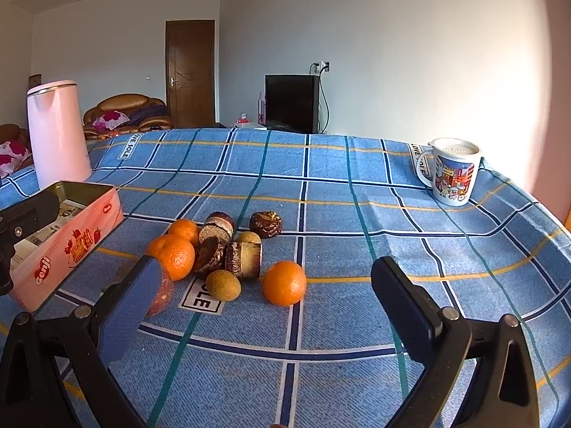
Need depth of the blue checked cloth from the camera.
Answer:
13.8 cm.
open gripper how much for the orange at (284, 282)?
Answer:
3.5 cm.
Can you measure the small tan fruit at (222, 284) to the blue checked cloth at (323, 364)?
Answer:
10.1 cm.
